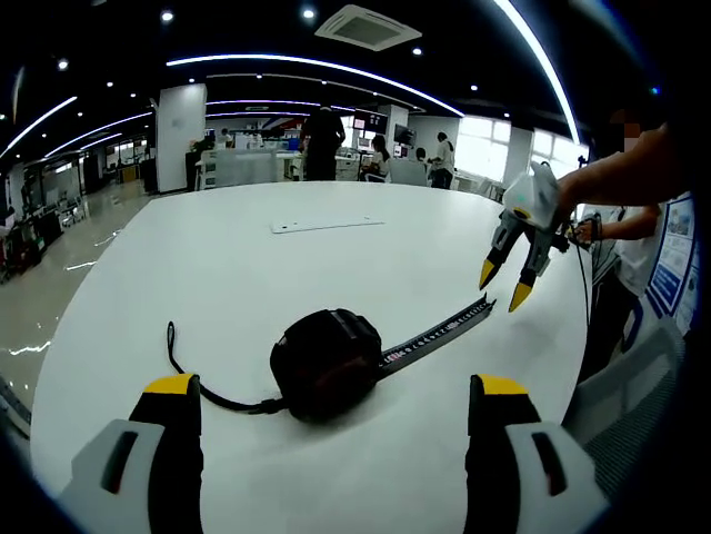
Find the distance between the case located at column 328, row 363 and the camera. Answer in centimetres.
13.7
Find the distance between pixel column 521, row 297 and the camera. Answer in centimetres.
26.0
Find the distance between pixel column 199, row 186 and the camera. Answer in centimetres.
256.5
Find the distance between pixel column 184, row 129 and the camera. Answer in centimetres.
354.5
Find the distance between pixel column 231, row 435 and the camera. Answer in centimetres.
13.8
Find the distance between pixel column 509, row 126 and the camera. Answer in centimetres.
393.5
